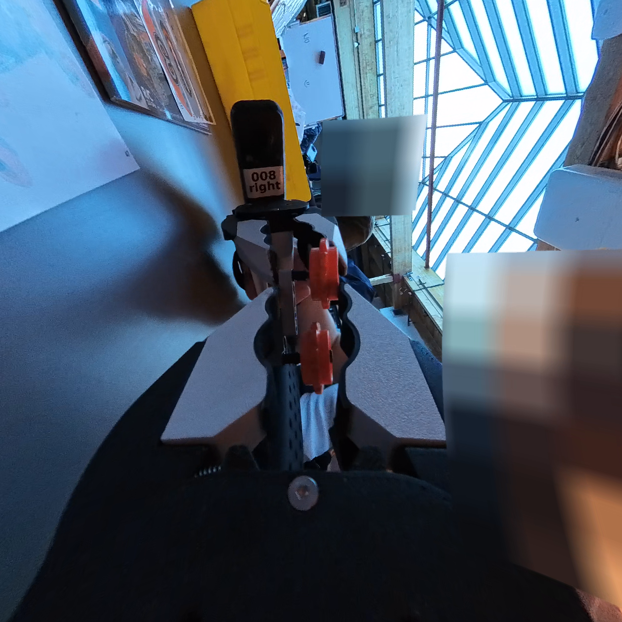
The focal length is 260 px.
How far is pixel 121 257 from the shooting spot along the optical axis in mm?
130

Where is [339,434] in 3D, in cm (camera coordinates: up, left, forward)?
(-15.5, -3.6, 32.8)

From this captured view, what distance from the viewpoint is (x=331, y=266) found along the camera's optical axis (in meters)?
0.136

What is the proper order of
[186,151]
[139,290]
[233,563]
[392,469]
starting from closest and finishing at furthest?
[233,563] < [392,469] < [139,290] < [186,151]

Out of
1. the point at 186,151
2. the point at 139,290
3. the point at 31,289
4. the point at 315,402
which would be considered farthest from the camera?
the point at 315,402

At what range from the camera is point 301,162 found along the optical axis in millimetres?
436

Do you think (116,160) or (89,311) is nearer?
(89,311)

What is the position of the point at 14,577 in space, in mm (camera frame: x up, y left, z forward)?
(-70, 78, 69)

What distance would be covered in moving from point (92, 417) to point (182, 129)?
0.250 metres

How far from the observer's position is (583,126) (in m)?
1.918

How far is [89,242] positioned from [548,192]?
2821 mm

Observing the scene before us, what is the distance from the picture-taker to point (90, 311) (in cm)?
10.7

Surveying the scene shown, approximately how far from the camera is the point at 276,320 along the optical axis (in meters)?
0.139

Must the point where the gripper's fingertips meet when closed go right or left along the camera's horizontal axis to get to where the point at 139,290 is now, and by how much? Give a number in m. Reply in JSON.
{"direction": "left", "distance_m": 0.090}

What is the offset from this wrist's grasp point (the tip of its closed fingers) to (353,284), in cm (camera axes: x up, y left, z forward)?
(12.6, -22.7, 122.2)

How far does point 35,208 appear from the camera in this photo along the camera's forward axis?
0.302 ft

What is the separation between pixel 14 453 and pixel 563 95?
785.8cm

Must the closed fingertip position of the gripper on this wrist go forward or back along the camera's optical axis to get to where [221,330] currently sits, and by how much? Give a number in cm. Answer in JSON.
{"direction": "back", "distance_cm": 5.3}

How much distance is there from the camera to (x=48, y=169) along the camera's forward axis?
10.0cm

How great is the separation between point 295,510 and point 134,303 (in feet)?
0.414

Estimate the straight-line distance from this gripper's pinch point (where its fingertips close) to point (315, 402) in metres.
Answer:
0.291

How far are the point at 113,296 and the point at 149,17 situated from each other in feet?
0.828

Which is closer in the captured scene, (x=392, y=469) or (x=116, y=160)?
(x=392, y=469)

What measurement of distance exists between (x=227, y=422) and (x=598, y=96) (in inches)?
119.04

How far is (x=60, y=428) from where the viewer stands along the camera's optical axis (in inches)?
3.41

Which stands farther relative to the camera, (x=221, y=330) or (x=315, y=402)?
(x=315, y=402)

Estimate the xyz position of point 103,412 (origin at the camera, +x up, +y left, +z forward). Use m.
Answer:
(-0.040, 0.082, 0.103)
